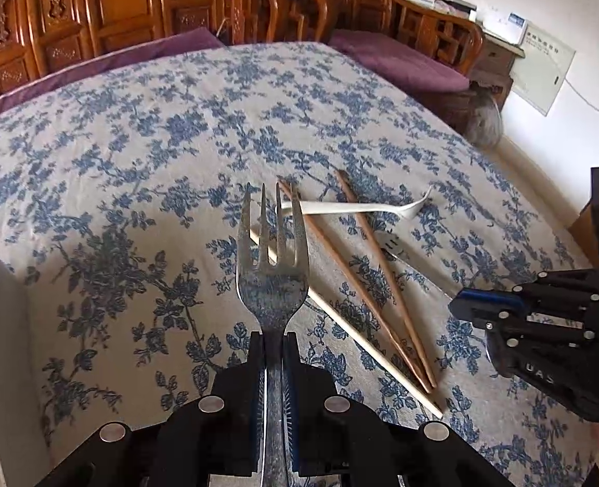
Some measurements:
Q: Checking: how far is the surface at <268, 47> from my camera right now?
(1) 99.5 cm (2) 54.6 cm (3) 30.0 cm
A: 2
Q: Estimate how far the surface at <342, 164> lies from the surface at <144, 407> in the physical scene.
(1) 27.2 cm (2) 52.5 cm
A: 1
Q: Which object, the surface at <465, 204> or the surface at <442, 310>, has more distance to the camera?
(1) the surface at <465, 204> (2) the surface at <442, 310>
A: 1
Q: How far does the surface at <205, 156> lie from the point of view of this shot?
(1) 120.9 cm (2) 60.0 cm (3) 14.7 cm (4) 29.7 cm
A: 4
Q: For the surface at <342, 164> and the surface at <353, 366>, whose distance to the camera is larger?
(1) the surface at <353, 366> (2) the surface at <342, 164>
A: 2
